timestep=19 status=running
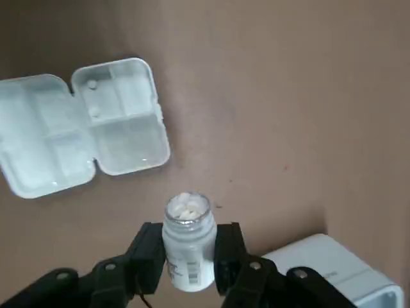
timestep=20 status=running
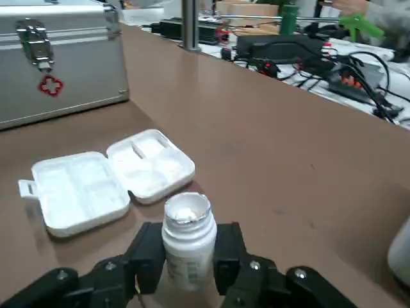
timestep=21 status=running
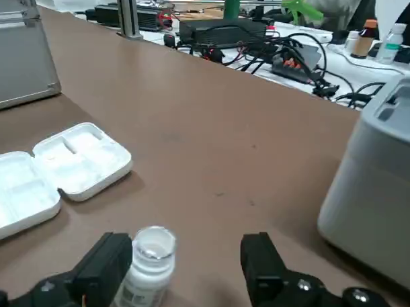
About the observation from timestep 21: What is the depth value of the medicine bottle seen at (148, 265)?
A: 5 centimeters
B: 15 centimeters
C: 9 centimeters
B
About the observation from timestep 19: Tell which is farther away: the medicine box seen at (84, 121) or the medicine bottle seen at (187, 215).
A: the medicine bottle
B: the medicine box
B
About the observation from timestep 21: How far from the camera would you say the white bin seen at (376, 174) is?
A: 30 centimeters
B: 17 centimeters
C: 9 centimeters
B
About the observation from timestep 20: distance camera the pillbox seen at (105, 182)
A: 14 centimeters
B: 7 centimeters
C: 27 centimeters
C
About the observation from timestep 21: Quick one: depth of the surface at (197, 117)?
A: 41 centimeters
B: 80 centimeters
A
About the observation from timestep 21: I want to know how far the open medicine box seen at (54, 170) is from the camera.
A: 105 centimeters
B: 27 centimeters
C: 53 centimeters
B
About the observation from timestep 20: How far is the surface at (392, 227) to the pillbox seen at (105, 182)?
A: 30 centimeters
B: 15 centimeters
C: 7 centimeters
A
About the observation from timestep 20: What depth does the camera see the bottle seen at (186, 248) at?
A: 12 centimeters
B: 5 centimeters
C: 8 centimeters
A
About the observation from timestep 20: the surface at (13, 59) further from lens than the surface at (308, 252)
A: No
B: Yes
B
